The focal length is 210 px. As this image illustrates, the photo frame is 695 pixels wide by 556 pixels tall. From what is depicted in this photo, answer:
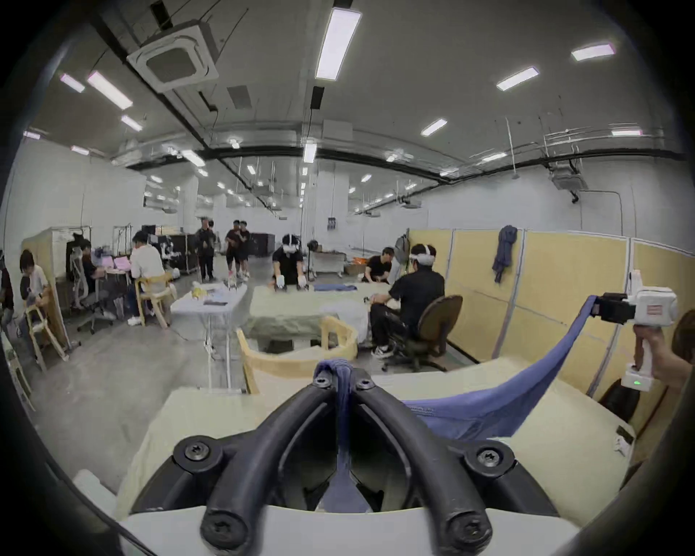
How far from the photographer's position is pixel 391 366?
69.00 inches

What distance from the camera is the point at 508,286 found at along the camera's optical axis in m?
1.476

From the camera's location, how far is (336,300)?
2087 mm

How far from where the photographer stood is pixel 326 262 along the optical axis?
20.279ft

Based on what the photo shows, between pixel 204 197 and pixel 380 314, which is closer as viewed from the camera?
pixel 380 314

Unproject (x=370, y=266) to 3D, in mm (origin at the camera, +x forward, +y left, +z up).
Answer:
(3427, -384, 216)

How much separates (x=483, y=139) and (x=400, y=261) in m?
6.377

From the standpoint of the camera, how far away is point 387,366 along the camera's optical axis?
1.747 meters

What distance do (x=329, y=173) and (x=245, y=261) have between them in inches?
144.27

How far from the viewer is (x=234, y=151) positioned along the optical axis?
4.531 meters

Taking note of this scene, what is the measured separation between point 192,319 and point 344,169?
19.258 ft

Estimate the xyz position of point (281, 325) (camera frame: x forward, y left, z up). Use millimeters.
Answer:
(1578, 532, -377)

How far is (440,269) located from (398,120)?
5745mm

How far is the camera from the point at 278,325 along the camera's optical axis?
5.154 feet

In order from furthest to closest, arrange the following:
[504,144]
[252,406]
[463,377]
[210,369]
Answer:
[504,144]
[210,369]
[463,377]
[252,406]

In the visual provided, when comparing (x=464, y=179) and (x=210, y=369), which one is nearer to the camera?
(x=210, y=369)

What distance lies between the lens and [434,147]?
21.541 feet

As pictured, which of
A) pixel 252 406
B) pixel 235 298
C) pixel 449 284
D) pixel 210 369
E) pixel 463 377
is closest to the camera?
pixel 252 406

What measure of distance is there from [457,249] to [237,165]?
7781mm

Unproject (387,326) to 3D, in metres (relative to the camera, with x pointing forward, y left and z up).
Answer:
(1.679, -0.329, -0.396)

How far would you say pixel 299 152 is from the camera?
16.467 ft

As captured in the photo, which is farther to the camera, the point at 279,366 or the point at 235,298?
the point at 235,298

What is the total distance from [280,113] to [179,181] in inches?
173.77
